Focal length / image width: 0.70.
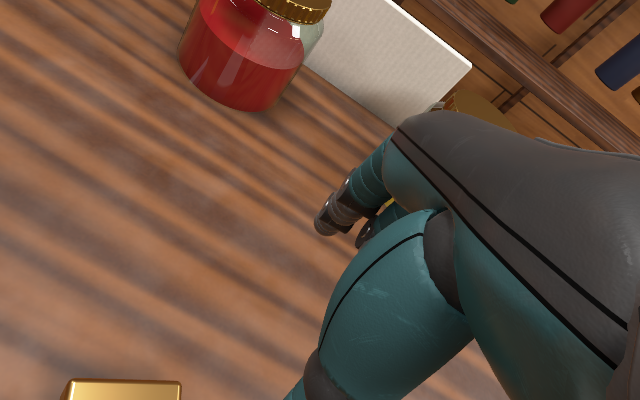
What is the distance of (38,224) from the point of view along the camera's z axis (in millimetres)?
396

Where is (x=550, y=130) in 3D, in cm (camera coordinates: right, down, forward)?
(115.7, -34.9, 226.6)

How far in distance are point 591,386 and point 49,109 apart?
0.529 m

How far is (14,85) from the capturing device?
460mm

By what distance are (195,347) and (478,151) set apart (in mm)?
377

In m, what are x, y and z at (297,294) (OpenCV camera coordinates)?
(-0.025, 0.105, 0.503)

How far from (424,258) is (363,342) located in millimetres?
22

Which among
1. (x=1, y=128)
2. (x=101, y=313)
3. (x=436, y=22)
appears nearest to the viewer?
(x=101, y=313)

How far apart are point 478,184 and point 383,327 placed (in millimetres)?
34

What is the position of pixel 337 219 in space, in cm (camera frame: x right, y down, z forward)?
(0.8, 0.8, 19.5)

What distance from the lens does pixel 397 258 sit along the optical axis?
90 mm

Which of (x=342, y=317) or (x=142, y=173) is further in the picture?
(x=142, y=173)

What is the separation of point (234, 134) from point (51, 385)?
0.352 metres

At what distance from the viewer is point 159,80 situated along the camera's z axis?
1.886ft

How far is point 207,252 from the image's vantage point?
471mm

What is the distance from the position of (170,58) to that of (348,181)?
0.515 m

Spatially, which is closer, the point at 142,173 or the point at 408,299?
the point at 408,299

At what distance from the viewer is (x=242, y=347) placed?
1.421 ft

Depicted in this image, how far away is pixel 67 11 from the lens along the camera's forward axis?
21.92 inches

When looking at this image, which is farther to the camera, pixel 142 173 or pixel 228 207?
pixel 228 207

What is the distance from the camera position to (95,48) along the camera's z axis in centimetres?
54.7

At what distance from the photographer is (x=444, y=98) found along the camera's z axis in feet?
7.481

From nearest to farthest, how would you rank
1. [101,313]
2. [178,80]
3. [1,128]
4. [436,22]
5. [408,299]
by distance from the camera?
[408,299], [101,313], [1,128], [178,80], [436,22]
